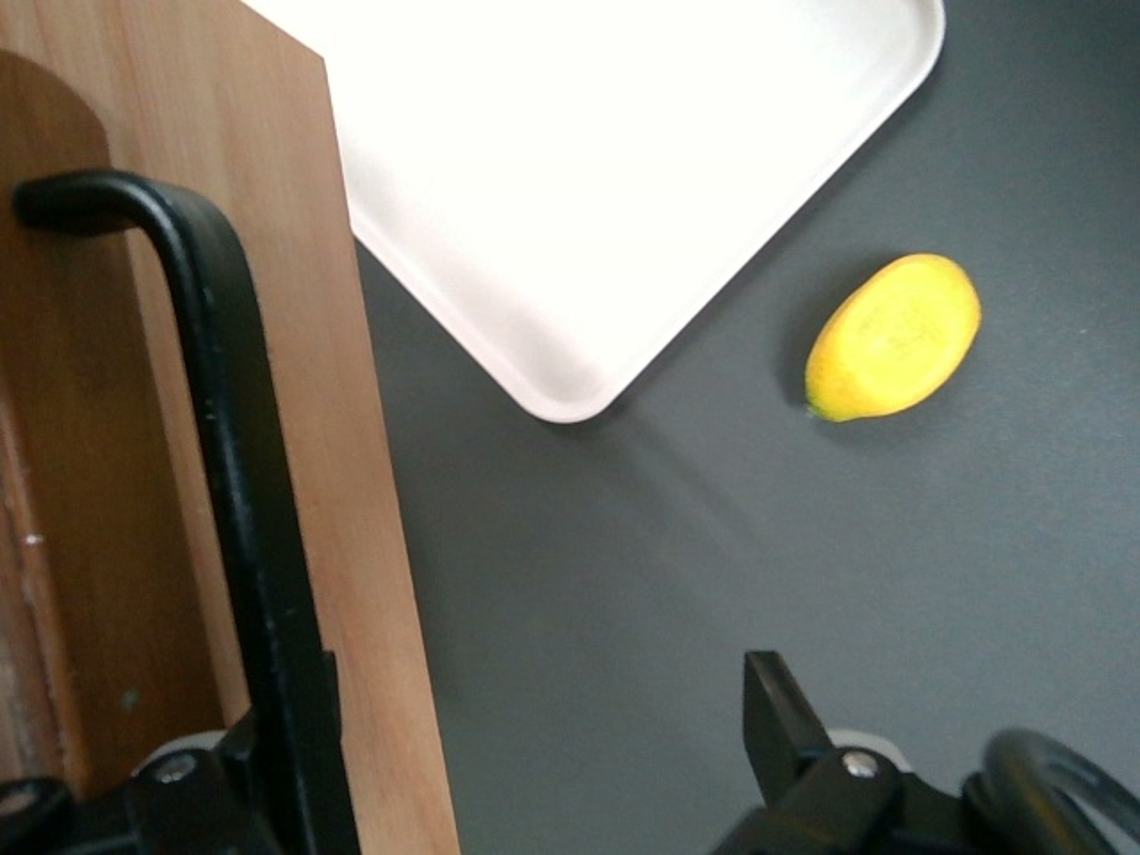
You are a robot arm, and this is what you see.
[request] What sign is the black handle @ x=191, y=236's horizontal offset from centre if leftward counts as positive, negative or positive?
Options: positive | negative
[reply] positive
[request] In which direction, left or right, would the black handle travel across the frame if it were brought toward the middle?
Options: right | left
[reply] right
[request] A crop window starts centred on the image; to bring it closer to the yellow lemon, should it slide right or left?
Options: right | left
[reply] right
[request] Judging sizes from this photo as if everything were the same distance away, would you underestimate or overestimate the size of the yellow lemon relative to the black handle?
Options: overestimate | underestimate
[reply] underestimate
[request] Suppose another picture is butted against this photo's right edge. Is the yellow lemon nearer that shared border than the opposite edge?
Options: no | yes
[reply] yes
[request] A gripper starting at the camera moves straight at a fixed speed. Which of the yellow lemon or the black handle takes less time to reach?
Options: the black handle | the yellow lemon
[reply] the black handle
